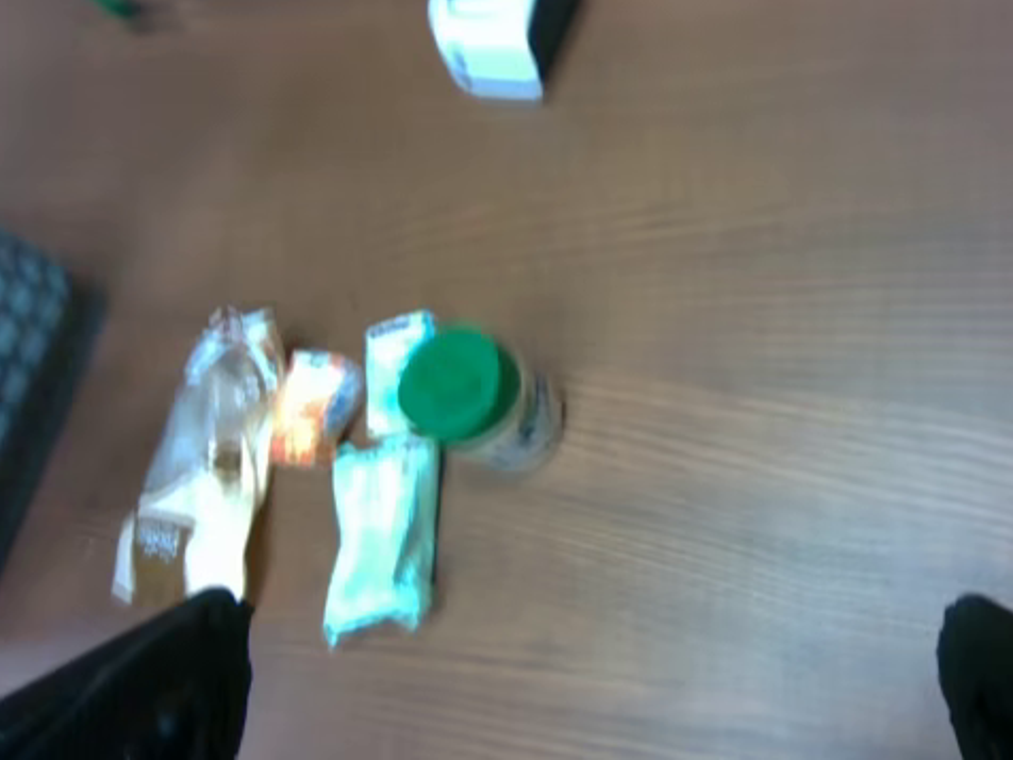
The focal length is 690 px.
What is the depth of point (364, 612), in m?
0.407
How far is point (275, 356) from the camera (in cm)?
50.0
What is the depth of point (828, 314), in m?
0.397
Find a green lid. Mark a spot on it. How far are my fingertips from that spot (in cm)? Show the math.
Where the fingertips would meet: at (609, 627), depth ≈ 9.5 cm
Green lid: at (458, 384), depth ≈ 37.1 cm
Forward = object depth - fingertip depth = 37.1 - 9.5 = 27.6 cm
Right of the fingertips ≈ -8.1 cm
Down from the fingertips ≈ -2.9 cm
Total distance = sqrt(forward^2 + right^2 + down^2) = sqrt(27.6^2 + (-8.1)^2 + (-2.9)^2) = 28.9 cm
